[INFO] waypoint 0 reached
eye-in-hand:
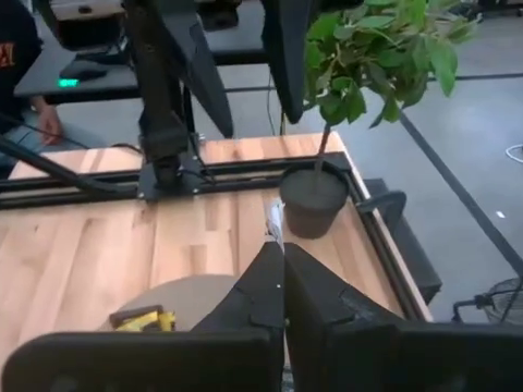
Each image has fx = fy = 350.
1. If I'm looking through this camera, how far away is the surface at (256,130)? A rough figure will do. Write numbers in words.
Two hundred thirty-two centimetres
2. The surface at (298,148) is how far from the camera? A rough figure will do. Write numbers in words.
Eighty-four centimetres
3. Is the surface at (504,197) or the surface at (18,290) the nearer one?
The surface at (18,290)
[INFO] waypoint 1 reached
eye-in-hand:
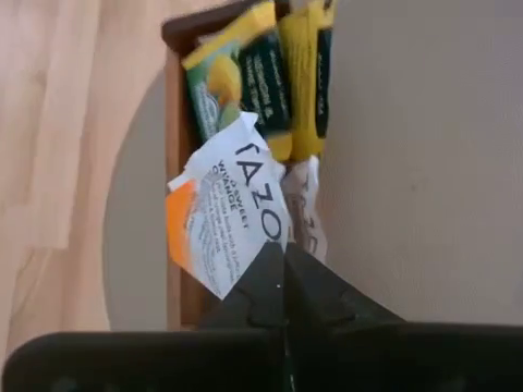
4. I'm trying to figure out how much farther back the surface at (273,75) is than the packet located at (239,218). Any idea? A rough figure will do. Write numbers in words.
Three centimetres
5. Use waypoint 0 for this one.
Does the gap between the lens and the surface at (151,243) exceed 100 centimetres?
No
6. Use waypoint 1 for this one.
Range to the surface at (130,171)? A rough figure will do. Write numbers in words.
Twenty-five centimetres
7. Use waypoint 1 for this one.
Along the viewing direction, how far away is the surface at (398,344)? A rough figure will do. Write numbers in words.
Four centimetres
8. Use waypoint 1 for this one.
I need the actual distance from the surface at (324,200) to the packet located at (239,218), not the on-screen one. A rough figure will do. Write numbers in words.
Ten centimetres
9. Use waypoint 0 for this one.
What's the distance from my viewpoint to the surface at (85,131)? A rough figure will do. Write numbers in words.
One hundred ninety-eight centimetres
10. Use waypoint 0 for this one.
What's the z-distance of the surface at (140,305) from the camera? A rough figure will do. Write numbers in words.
Fifty-four centimetres
